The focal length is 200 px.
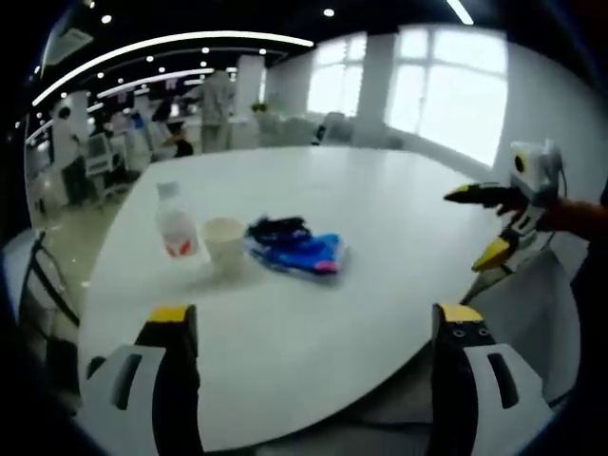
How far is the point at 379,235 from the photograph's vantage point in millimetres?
276

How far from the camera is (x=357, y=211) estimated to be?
301 millimetres

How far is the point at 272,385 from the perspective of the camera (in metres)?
0.13

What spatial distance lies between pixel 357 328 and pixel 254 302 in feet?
0.35

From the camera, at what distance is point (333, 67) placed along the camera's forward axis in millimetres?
1726

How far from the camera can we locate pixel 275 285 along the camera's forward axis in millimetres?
197

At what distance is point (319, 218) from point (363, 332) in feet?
0.51

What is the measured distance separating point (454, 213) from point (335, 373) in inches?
16.04

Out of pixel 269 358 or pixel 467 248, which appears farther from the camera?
pixel 467 248

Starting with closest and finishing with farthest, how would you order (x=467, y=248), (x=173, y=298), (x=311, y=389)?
(x=311, y=389) < (x=173, y=298) < (x=467, y=248)

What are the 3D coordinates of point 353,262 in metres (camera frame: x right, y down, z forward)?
(0.050, 0.046, 0.235)

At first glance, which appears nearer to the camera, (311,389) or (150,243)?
(311,389)

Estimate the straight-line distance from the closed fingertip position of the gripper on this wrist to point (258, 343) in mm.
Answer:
77

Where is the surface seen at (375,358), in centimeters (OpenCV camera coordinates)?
(6.2, 13.2, 15.9)

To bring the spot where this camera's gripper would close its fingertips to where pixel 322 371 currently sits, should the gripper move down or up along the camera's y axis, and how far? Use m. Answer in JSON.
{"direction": "down", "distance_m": 0.081}

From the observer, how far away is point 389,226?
29.3 cm

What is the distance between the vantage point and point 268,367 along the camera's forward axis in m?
0.14

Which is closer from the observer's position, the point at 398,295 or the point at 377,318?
the point at 377,318

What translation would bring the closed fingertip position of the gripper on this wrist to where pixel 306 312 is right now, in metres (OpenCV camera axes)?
(-0.003, 0.035, 0.060)

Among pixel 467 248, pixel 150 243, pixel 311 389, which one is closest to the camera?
pixel 311 389

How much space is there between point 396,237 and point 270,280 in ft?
0.62

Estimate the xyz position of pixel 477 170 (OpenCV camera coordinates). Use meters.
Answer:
(0.875, -0.283, 0.775)

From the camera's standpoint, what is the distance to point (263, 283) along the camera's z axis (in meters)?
0.20

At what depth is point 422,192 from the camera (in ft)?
1.29

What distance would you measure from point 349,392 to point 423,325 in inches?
4.60

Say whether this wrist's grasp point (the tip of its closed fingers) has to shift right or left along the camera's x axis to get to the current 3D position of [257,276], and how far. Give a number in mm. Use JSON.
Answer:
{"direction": "left", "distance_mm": 53}

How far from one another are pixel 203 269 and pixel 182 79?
2.93 m
